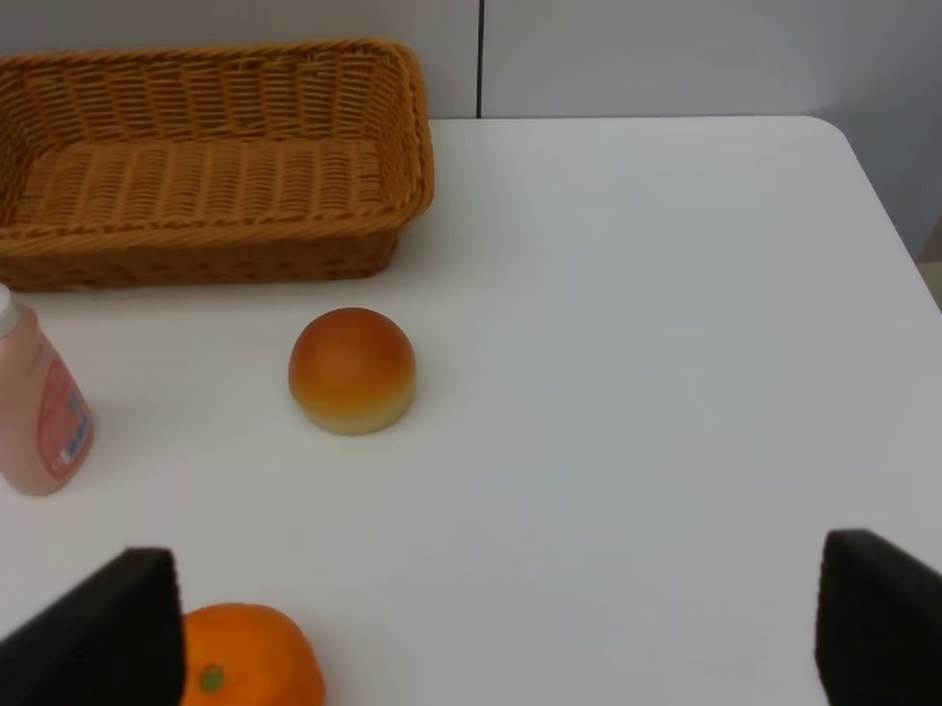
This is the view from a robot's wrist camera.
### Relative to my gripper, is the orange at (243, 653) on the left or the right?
Left.

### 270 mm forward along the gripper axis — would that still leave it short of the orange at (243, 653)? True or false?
False.

